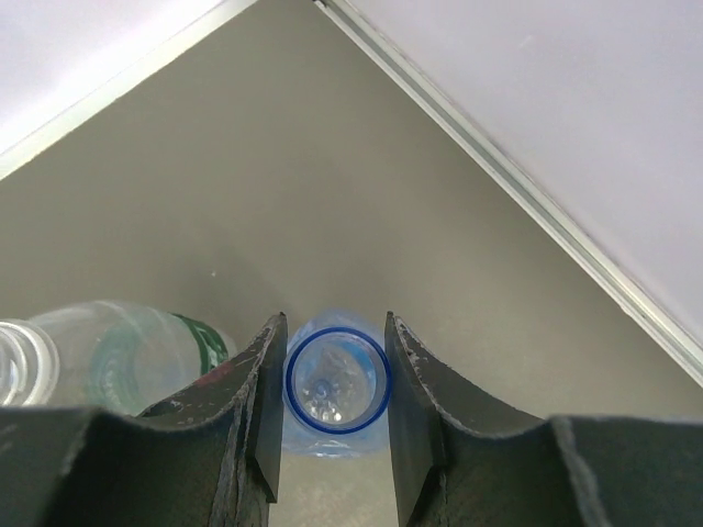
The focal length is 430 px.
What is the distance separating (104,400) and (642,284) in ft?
1.272

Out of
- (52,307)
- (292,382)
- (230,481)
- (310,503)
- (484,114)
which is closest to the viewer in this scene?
(230,481)

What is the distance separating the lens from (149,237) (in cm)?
35.9

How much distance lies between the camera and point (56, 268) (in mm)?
352

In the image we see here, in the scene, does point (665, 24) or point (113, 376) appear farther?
point (665, 24)

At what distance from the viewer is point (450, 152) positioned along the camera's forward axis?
1.253 feet

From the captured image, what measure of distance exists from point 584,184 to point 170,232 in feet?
1.117

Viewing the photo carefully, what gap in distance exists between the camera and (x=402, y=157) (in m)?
0.379

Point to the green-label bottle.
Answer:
(122, 356)

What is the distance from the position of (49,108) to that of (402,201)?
327mm

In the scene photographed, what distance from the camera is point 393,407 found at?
120 millimetres

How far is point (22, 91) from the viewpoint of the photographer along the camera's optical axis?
36.1 centimetres

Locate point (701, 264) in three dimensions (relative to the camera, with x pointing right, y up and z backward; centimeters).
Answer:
(25.0, 0.2, -30.3)

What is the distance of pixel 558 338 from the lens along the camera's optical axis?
1.136 feet

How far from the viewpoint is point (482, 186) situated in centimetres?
37.5

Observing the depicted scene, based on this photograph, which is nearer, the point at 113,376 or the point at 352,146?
the point at 113,376

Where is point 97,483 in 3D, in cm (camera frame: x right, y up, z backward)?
(-2.2, -1.8, -3.6)

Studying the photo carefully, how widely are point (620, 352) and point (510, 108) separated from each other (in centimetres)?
21.9
